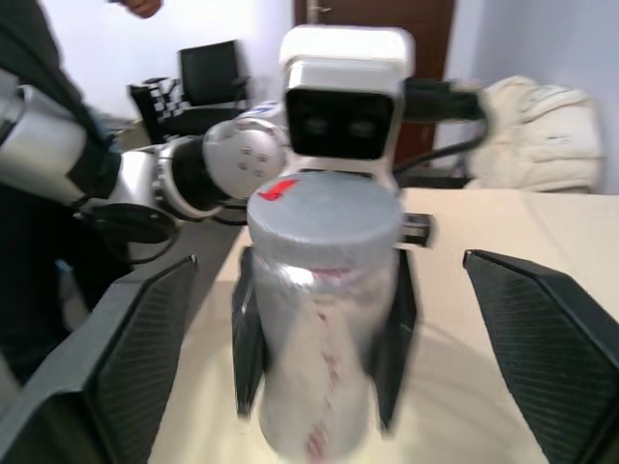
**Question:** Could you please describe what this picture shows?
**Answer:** A white robotic arm with a camera and dark gripper fingers holds a pale cylindrical container with a grey lid over a light-coloured table, with a dark chair and a door in the blurry background.

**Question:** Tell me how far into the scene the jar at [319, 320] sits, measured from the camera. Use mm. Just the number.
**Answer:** 93

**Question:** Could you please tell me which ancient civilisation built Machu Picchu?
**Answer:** The Inca

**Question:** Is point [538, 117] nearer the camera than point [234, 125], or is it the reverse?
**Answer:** point [234, 125]

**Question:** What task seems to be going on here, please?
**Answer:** Handling a container with robot grippers

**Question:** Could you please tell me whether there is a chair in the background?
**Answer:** Yes, there is.

